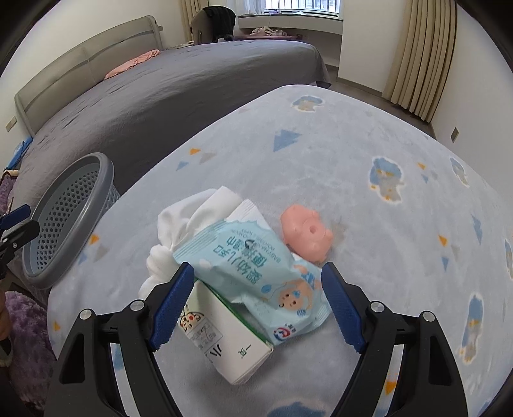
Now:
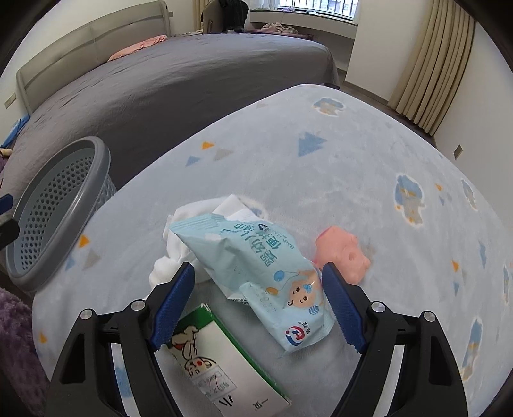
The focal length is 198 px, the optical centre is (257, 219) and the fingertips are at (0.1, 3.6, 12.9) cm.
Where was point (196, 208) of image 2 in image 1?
[184, 203]
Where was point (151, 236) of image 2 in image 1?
[149, 228]
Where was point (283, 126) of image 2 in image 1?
[261, 126]
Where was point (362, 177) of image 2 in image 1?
[335, 163]
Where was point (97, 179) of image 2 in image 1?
[103, 188]
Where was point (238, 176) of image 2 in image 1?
[220, 174]
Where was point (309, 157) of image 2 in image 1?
[283, 151]
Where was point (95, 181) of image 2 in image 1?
[101, 190]
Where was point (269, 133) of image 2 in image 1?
[248, 134]
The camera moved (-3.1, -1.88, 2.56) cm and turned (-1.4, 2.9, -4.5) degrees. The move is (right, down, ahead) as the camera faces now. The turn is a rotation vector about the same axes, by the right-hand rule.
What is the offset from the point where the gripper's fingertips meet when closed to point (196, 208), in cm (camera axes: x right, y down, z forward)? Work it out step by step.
Match in image 1: (184, 203)
Lens distortion: too large to triangulate
Estimated depth ≈ 14.8 cm
Right of the camera ≈ -4.8 cm
Down from the camera ≈ -0.8 cm
Offset = (right, down, depth) − fingertips = (-4.8, -0.8, 14.8) − (0.1, 3.6, 12.9) = (-4.9, -4.4, 1.9) cm
Would closing now pinch that exact spot? no
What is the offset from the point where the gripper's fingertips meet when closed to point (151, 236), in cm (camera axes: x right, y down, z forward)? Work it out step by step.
Match in image 1: (149, 228)
Lens distortion: large, but it mostly cancels out here
Without the rotation = (149, 228) rotated by (1.4, -2.9, 4.5) degrees = (135, 214)
Parallax in y = 214 − 236 = -22 px
Pixels from centre = 214 − 219 = -5 px
Depth = (focal length × move down − pixels from centre × move ahead) / parallax = (198 × (-1.88) − (-5) × 2.56) / (-22) = (-372.24 − (-12.8)) / (-22) = -359.44 / (-22) = 16.3 cm
Right of the camera ≈ -9.8 cm
Down from the camera ≈ 1.6 cm
Offset = (right, down, depth) − fingertips = (-9.8, 1.6, 16.3) − (0.1, 3.6, 12.9) = (-9.9, -2.0, 3.4) cm
Would closing now pinch that exact spot? no
